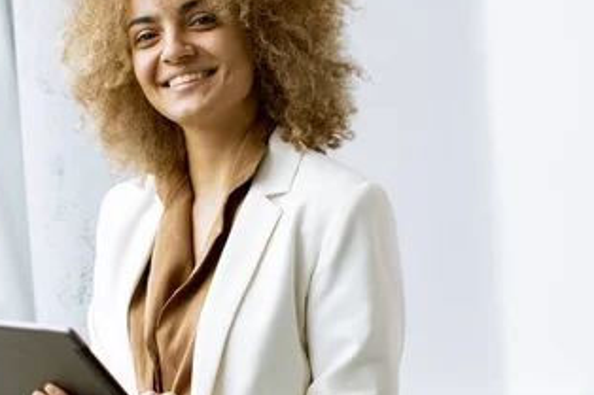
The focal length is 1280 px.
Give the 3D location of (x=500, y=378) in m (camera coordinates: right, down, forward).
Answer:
(0.68, 0.61, 4.23)

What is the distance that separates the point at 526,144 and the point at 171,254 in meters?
2.56

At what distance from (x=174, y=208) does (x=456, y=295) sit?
8.27 feet

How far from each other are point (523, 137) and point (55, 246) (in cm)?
209

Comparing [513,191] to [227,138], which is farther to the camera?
[513,191]

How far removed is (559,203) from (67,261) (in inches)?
83.7

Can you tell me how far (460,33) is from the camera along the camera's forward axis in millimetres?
4139

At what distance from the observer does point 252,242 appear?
5.41 feet

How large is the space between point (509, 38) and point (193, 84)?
2.59 m

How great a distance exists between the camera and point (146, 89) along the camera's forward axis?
1.74m

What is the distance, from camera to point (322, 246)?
1.62 meters

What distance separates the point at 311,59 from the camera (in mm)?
1765

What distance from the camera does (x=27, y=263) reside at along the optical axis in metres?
3.50

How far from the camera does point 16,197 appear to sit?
3430 mm

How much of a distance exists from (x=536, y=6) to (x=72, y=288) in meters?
2.20

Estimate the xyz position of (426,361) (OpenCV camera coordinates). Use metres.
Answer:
(0.43, 0.55, 4.25)

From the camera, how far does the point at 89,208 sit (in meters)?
2.41

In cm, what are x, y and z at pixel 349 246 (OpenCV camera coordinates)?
(7, 6, 160)

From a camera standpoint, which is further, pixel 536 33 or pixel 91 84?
pixel 536 33

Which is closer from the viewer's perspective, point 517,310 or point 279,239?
point 279,239

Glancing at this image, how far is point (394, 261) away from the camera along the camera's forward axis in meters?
1.65
